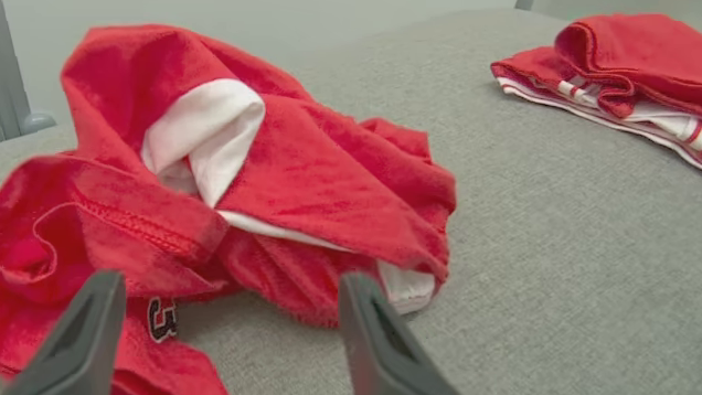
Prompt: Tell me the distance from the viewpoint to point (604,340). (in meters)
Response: 0.239

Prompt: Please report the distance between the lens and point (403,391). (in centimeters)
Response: 7.9

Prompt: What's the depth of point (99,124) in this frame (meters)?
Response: 0.166

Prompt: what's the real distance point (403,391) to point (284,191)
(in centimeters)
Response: 11.3

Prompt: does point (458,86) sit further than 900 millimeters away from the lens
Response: no

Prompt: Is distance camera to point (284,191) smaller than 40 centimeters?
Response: yes

